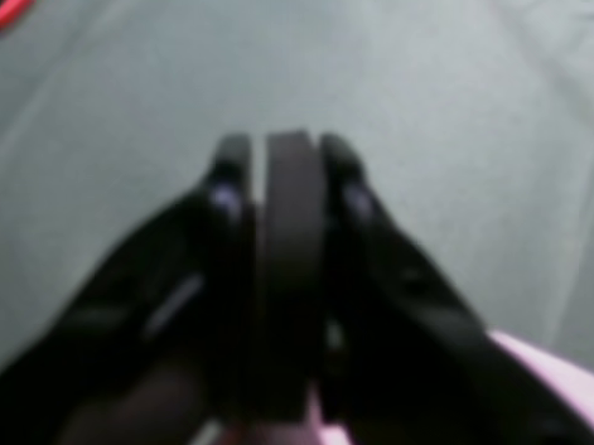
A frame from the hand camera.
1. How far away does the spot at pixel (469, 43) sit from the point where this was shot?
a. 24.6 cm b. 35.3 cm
b
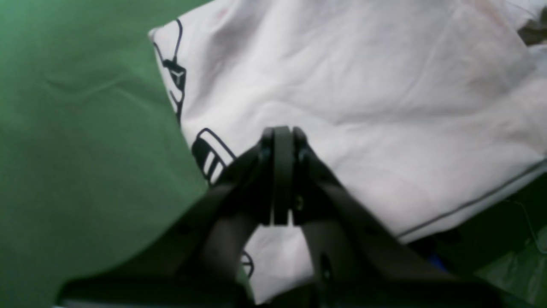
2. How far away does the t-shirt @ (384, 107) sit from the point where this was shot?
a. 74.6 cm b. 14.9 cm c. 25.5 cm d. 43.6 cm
b
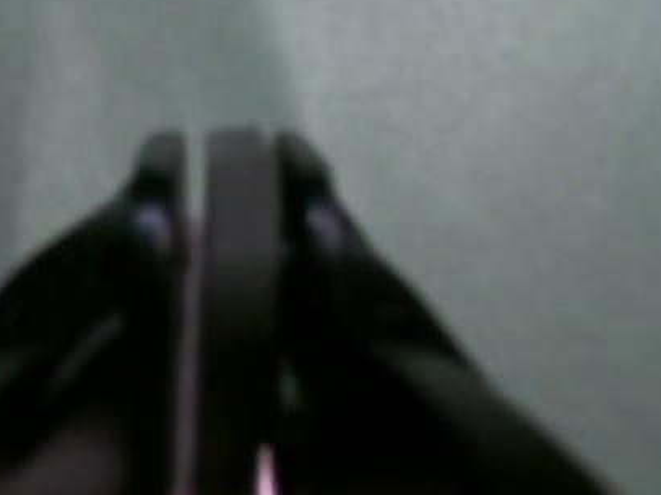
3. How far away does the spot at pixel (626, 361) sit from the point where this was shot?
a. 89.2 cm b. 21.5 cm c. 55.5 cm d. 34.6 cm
b
